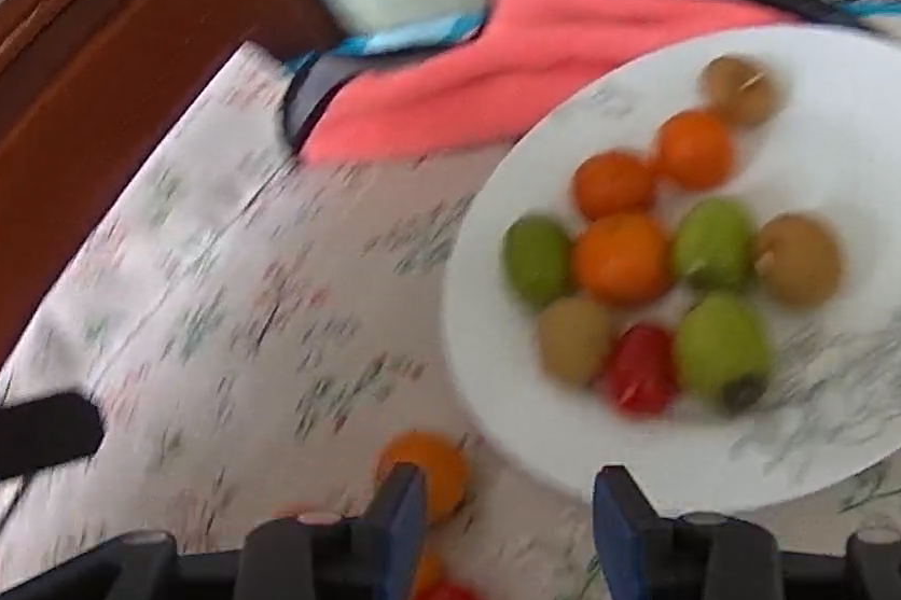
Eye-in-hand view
Looking through the camera, the small red tomato at (x=635, y=385) is about 9.1 inches away.
To grasp the small red tomato at (x=635, y=385), the gripper must open about 0.8 inches.
The vector from the small red tomato at (x=635, y=385) to the white plate at (x=875, y=141) has a length of 4.9 inches.
